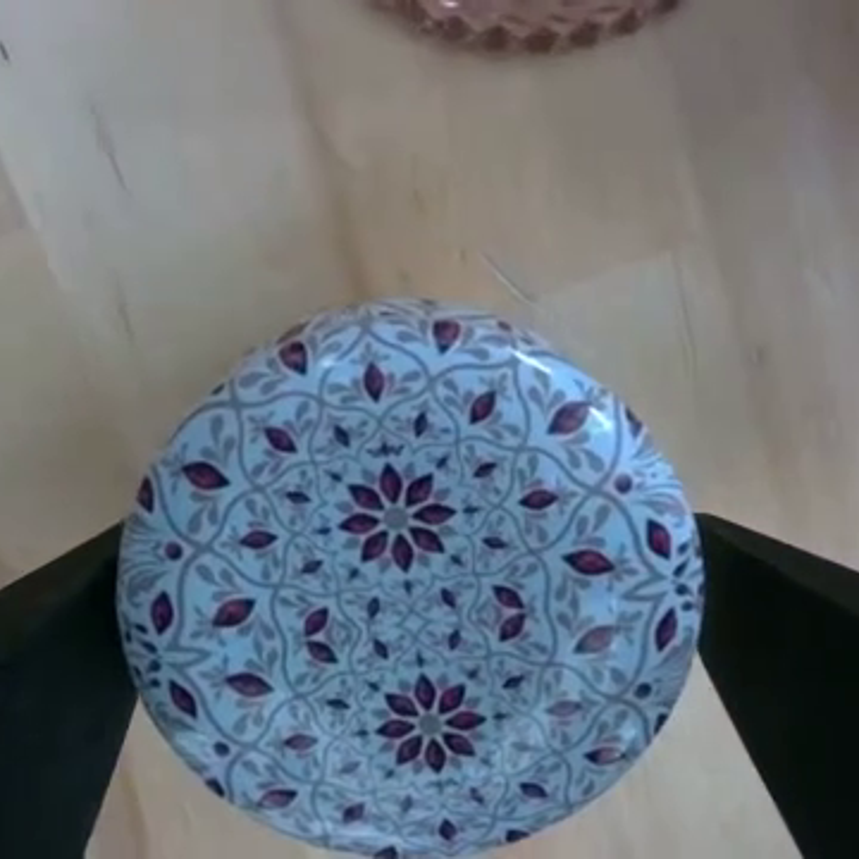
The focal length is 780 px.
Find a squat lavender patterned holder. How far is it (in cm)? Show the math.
Position in the image: (411, 559)
Endpoints: (208, 396), (613, 784)
Size in pixels = √((613 − 208)² + (784 − 396)²) = 561 px
Actual size ≈ 6.5 cm
Distance from the camera = focal length × actual size ÷ size in pixels = 780 × 6.5 ÷ 561 = 9.0 cm
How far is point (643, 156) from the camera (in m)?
0.11
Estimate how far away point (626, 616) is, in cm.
8.6
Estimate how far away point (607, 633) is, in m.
0.09
